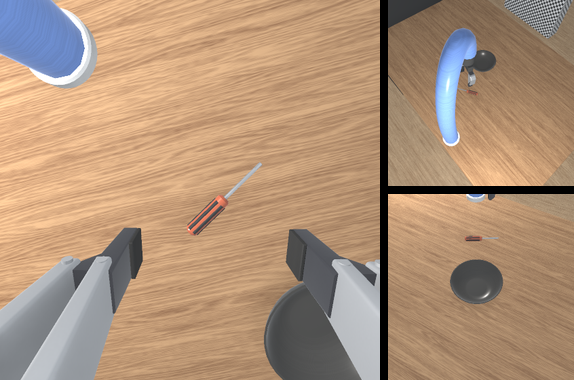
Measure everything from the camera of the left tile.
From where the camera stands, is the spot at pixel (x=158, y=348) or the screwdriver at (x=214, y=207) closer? screwdriver at (x=214, y=207)
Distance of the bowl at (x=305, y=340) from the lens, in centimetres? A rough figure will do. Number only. 36
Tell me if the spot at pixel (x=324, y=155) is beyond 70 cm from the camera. No
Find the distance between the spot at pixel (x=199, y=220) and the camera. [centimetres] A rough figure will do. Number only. 32
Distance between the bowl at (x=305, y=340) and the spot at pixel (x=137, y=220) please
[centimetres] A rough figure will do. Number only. 31
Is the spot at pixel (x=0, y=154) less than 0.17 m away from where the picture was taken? No
